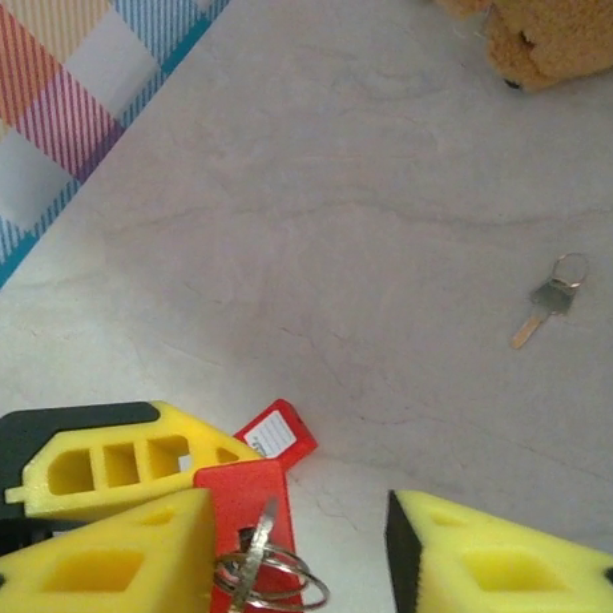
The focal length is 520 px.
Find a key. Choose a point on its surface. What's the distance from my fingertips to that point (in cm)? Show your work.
Where the fingertips would meet: pixel (302, 518), depth ≈ 9.3 cm
Key: pixel (553, 298), depth ≈ 32.4 cm
Forward = object depth − fingertip depth = 32.4 − 9.3 = 23.1 cm
Right of the fingertips ≈ 16.0 cm
Down from the fingertips ≈ -4.9 cm
Total distance = √(forward² + right² + down²) = √(23.1² + 16.0² + (-4.9)²) = 28.5 cm
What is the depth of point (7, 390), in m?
0.510
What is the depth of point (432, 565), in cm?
6.7
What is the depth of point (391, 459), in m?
0.329
